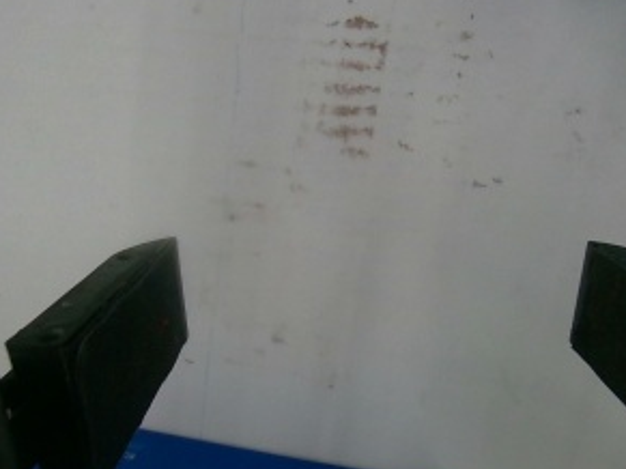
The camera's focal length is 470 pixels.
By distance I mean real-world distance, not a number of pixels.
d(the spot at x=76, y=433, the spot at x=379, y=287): 21 centimeters
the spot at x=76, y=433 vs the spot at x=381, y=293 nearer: The spot at x=76, y=433
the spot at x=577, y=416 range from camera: 26 centimeters
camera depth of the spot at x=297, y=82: 25 centimeters
